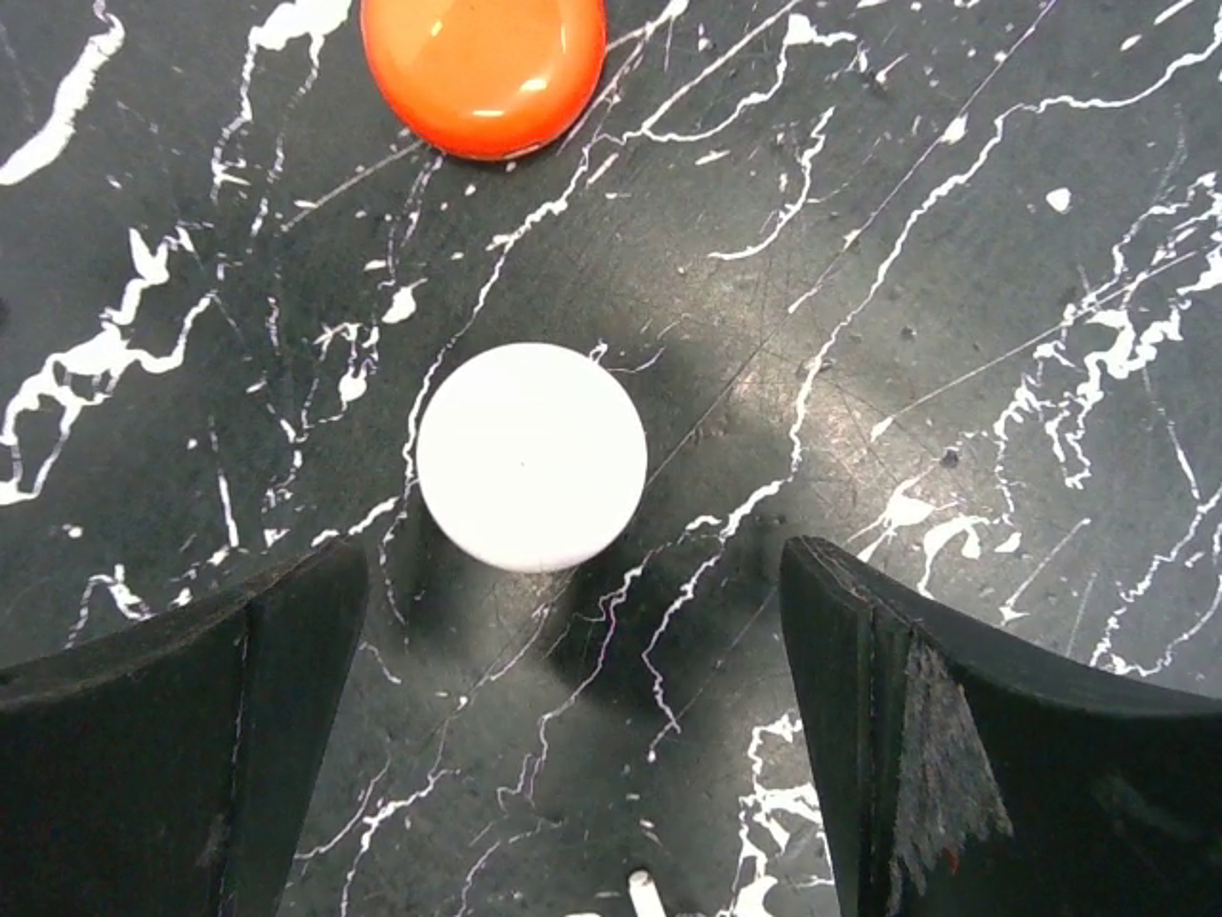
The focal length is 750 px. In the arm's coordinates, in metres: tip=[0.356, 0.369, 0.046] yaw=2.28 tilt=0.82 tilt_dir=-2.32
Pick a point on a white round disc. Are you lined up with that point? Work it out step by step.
White round disc: at (531, 457)
Going straight down, the gripper lands at: (579, 540)
Error right in the picture ≈ -0.010 m
Error up in the picture ≈ 0.018 m
Picture right, in the arm's axes = (cos(yaw), sin(yaw)) = (cos(2.28), sin(2.28)) = (-0.651, 0.759)
Picture up, in the arm's axes = (-sin(yaw), cos(yaw)) = (-0.759, -0.651)
Move = error right · picture right + error up · picture up = -0.010 · (-0.651, 0.759) + 0.018 · (-0.759, -0.651) = (-0.007, -0.019) m
Target = tip + move = (0.356, 0.369) + (-0.007, -0.019) = (0.349, 0.350) m
Length of the move = √((-0.007)² + (-0.019)²) = 0.02025 m
Lined up (within 0.02 m)? 0.02025 ≥ 0.02, so no
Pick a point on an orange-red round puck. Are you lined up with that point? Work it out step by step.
Orange-red round puck: at (489, 77)
Going straight down, the gripper lands at: (579, 540)
Error right in the picture ≈ -0.016 m
Error up in the picture ≈ 0.092 m
Picture right, in the arm's axes = (cos(yaw), sin(yaw)) = (cos(2.28), sin(2.28)) = (-0.651, 0.759)
Picture up, in the arm's axes = (-sin(yaw), cos(yaw)) = (-0.759, -0.651)
Move = error right · picture right + error up · picture up = -0.016 · (-0.651, 0.759) + 0.092 · (-0.759, -0.651) = (-0.059, -0.072) m
Target = tip + move = (0.356, 0.369) + (-0.059, -0.072) = (0.297, 0.297) m
Length of the move = √((-0.059)² + (-0.072)²) = 0.093 m
Lined up (within 0.02 m)? 0.093 ≥ 0.02, so no
